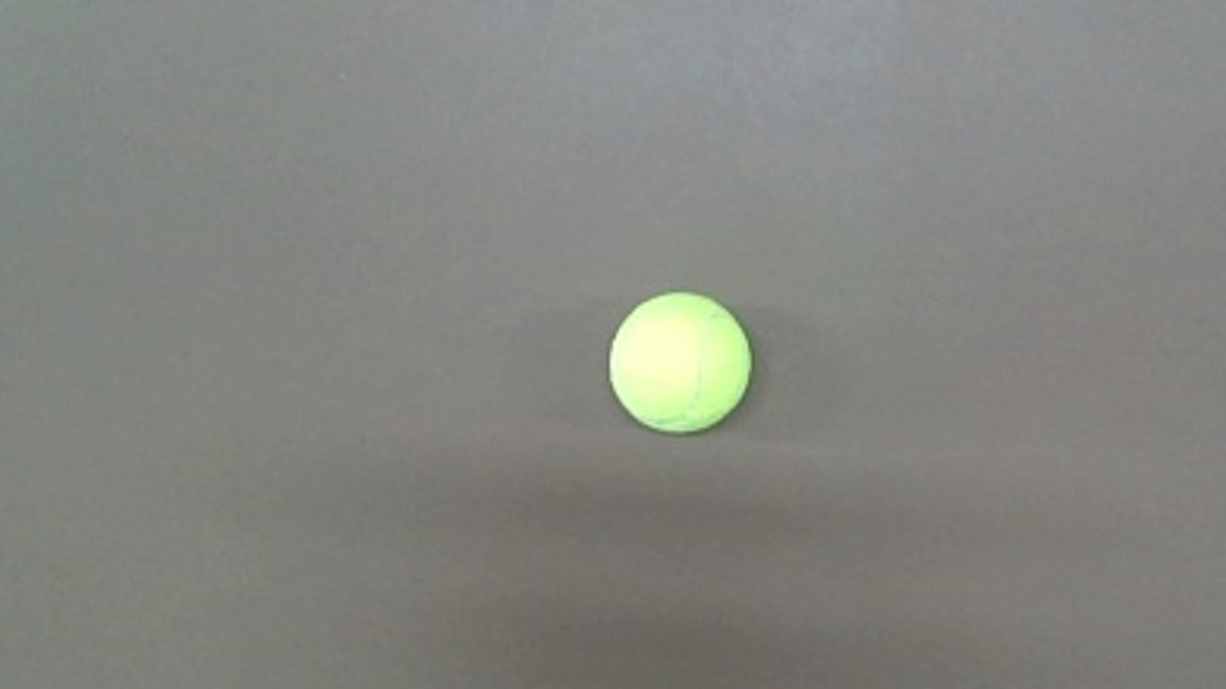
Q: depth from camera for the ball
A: ~55.9cm
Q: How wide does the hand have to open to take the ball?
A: ~6.8cm
